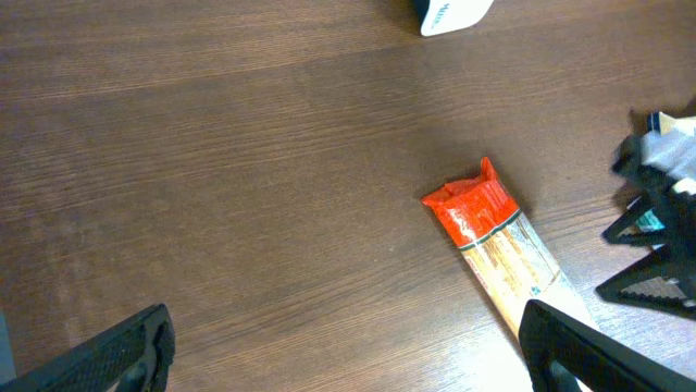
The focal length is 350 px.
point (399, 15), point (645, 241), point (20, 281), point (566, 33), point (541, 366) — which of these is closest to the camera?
point (541, 366)

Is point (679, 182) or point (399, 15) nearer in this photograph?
point (679, 182)

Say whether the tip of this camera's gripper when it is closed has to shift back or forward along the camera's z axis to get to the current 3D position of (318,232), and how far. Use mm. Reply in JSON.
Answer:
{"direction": "forward", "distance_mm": 279}

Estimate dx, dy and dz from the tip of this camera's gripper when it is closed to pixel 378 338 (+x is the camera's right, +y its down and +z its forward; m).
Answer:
(0.032, 0.114, 0.274)

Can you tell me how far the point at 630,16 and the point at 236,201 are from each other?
1.973 ft

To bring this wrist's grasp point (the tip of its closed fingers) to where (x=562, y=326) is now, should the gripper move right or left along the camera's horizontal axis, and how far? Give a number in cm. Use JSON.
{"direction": "right", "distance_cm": 4.9}

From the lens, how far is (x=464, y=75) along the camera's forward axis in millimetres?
437

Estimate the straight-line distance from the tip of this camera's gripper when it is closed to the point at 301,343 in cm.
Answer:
28.6

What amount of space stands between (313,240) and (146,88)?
0.234 metres

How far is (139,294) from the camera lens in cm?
33.3

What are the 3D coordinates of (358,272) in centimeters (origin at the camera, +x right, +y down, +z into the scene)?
(1.0, 8.0, 37.6)

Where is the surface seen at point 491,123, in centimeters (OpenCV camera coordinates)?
(17.5, -9.0, 43.4)

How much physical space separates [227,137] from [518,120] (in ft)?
1.146

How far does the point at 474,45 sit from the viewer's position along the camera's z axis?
0.446 metres

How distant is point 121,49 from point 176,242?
0.210 metres

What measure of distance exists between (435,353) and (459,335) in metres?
0.033

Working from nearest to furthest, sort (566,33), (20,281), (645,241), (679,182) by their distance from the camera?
(679,182)
(20,281)
(645,241)
(566,33)

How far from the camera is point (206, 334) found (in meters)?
0.338

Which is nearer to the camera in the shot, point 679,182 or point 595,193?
point 679,182

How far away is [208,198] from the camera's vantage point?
35.8 centimetres

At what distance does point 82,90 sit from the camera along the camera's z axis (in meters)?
0.350

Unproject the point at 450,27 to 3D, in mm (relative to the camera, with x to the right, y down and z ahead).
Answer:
(125, -208, 432)

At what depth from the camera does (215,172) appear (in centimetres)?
36.3

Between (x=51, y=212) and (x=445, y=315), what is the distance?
0.407 metres

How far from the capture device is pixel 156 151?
0.355m

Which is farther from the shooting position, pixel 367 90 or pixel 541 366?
pixel 367 90

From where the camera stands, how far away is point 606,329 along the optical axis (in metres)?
0.421
